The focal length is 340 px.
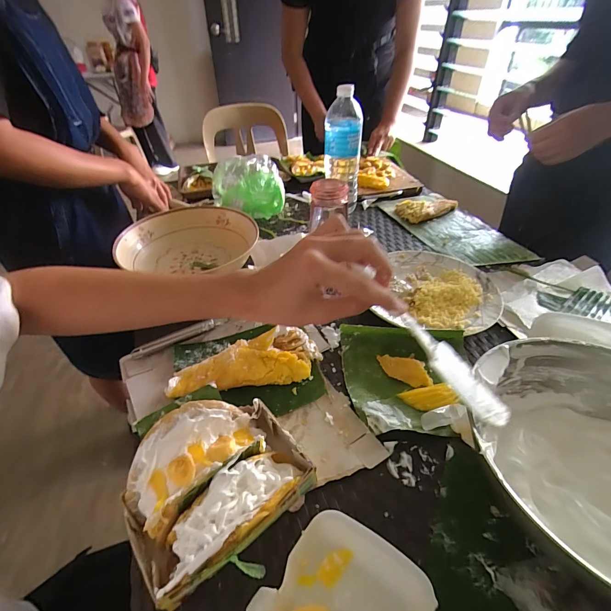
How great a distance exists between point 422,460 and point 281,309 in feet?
0.74

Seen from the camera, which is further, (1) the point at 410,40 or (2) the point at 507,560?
(1) the point at 410,40

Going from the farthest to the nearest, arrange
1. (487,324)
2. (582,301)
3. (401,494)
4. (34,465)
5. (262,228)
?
(34,465)
(262,228)
(582,301)
(487,324)
(401,494)

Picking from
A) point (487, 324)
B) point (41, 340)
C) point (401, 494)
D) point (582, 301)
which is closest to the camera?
point (401, 494)

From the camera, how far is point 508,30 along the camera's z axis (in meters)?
1.45

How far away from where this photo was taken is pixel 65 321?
1.125ft

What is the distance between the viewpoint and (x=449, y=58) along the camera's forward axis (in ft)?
5.11

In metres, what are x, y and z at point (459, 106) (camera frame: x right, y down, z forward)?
(0.794, -1.029, 1.747)

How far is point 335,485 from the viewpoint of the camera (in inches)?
13.57

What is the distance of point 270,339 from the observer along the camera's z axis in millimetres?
461

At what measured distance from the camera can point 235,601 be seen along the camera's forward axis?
0.28m

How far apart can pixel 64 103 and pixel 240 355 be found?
53.6cm

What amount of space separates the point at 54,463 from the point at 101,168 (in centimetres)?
100.3

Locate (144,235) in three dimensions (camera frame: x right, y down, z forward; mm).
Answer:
(-317, -137, 666)

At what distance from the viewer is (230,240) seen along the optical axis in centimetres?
69.7

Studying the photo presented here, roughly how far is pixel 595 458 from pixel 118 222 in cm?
92.7

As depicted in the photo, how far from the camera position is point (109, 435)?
115.1 cm

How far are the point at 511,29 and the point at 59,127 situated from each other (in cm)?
178.9

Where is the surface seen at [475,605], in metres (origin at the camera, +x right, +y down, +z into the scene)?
(0.136, 0.241, 0.271)

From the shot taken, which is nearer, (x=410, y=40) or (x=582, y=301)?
(x=582, y=301)

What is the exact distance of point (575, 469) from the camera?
0.33 m

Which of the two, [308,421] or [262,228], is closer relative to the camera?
[308,421]

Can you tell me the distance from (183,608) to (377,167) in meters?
1.02
